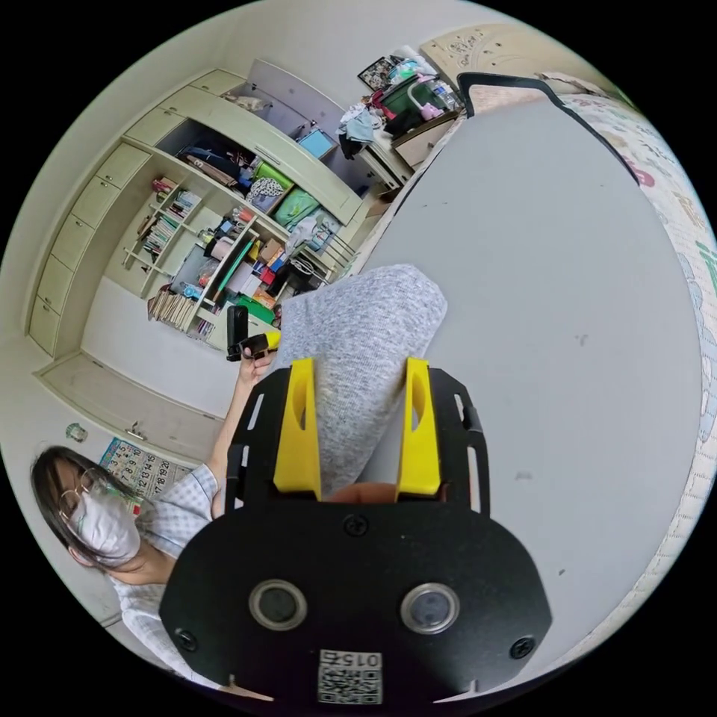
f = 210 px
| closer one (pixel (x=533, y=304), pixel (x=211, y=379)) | pixel (x=533, y=304) |
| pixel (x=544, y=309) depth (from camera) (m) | 0.12 |
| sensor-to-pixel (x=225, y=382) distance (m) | 2.53 |
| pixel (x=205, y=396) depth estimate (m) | 2.38 |
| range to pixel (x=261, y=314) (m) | 2.16 |
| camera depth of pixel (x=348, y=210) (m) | 2.04 |
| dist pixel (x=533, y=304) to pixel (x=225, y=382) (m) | 3.12 |
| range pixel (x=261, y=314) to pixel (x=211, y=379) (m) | 1.19 |
